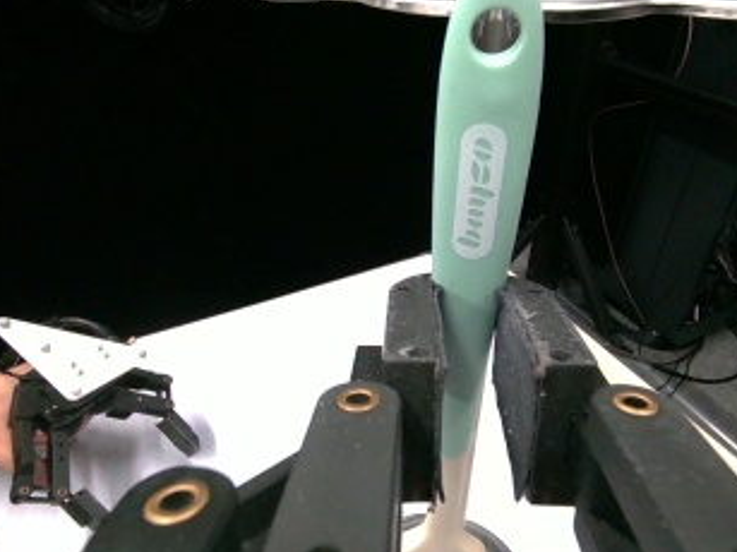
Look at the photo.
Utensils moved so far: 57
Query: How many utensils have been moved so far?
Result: 57 utensils have been moved so far.
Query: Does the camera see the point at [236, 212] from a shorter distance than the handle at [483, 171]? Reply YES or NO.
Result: NO
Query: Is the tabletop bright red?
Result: No, it's white.
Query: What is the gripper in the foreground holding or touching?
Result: It is holding a mint green utensil handle.
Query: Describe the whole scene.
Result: A black gripper is in the foreground, above a white table with a dark background behind it. A long mint green and cream utensil stands upright between its jaws. On the left, another black gripper with a white plate is near the table, and cables are visible on the right.
